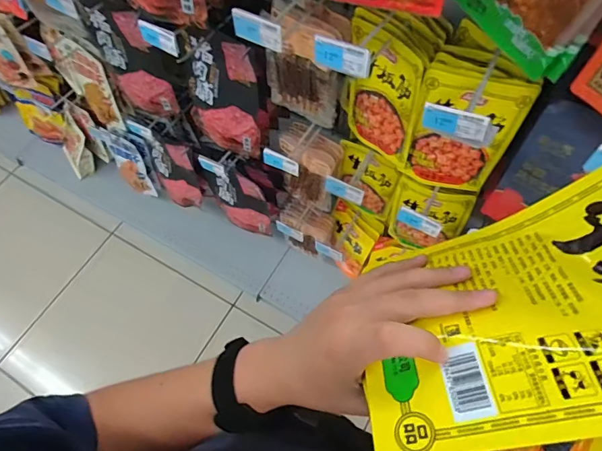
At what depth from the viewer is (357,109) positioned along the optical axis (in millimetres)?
843

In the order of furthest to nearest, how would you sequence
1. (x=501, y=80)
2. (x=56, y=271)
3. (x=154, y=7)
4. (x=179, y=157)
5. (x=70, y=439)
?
(x=56, y=271)
(x=179, y=157)
(x=154, y=7)
(x=501, y=80)
(x=70, y=439)

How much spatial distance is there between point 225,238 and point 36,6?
33.55 inches

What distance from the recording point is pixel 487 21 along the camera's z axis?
50.4cm

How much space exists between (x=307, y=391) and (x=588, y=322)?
0.179m

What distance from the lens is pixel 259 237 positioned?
4.768ft

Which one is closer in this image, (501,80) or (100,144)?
(501,80)

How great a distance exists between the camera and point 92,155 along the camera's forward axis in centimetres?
161.0

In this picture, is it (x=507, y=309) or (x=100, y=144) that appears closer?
(x=507, y=309)

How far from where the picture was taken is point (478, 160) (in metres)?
0.760

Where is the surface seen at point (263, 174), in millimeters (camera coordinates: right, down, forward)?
(-105, -142, 1148)

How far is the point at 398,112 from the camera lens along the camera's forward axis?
74.5 cm

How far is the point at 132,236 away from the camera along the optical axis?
5.664 ft

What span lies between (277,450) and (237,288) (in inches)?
45.86

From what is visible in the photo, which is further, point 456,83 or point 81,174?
point 81,174

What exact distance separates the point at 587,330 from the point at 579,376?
0.092ft

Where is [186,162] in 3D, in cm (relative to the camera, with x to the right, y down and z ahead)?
(-33.3, -18.3, 120.5)

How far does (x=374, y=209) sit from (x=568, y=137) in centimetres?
52.6

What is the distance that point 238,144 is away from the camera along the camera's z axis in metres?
1.037

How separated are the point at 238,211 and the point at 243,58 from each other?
53.3 centimetres

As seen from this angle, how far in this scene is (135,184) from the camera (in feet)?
5.014

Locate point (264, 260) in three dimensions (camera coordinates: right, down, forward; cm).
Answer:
(-13.3, 12.4, 150.1)

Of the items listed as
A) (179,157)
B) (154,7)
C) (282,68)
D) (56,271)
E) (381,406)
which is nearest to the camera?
(381,406)
